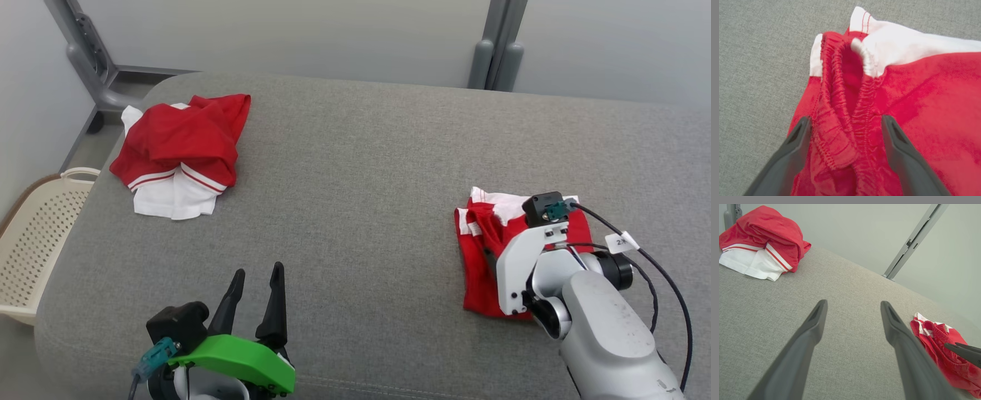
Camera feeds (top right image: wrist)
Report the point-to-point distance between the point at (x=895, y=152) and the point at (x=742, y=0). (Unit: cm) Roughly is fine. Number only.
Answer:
23
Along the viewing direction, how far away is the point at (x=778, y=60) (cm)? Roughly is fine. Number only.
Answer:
17
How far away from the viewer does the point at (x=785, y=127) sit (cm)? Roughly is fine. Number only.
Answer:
15
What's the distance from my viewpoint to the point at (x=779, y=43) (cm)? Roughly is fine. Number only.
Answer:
18
